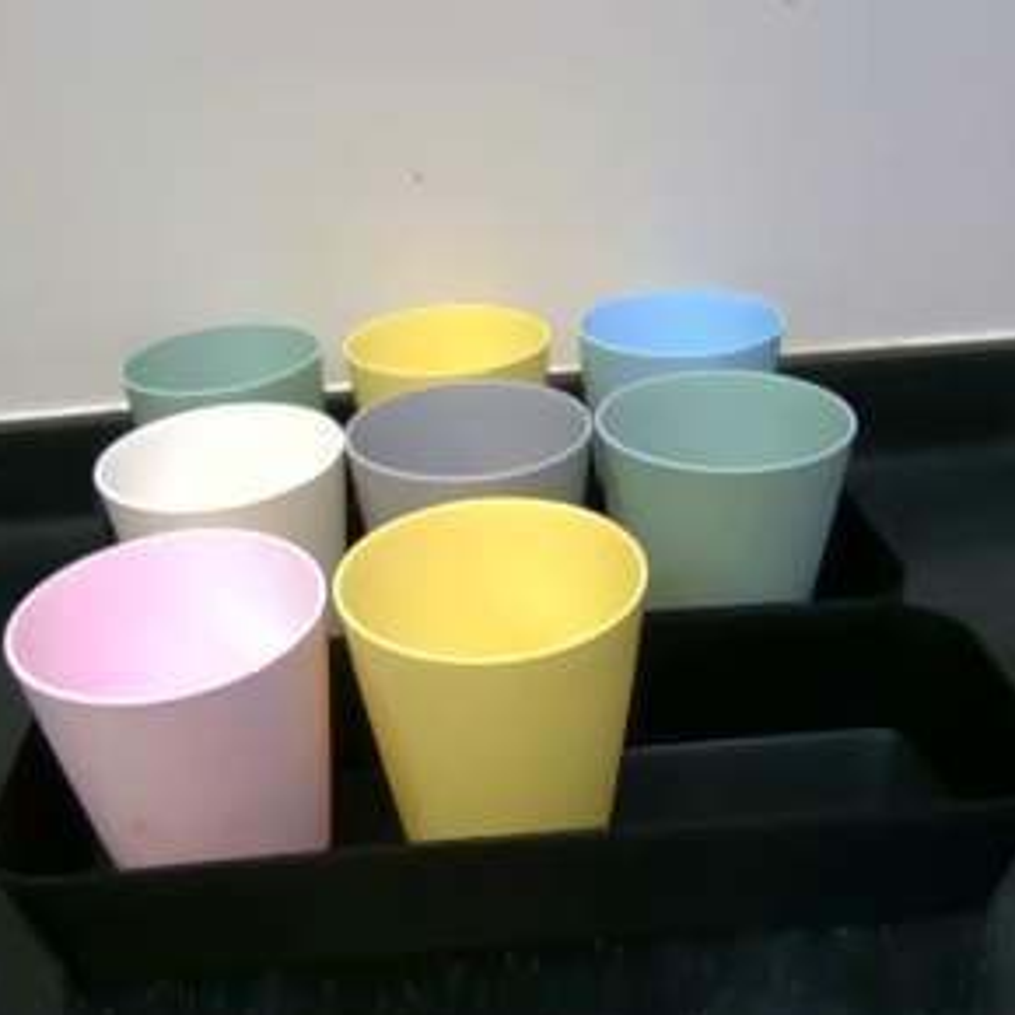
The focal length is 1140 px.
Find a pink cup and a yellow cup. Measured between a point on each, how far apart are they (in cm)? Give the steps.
Pink cup: at (169, 645), depth ≈ 30.2 cm
Yellow cup: at (495, 582), depth ≈ 30.3 cm
Difference across the image ≈ 8.8 cm
Depth difference = 30.3 − 30.2 = 0.1 cm
Total distance = √(difference across the image² + depth difference²) = √(8.8² + 0.1²) = 8.8 cm
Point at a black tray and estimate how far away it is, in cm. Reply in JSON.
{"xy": [845, 754], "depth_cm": 33.4}
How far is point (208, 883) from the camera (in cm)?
26.3
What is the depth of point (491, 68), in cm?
41.9
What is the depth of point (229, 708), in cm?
24.5
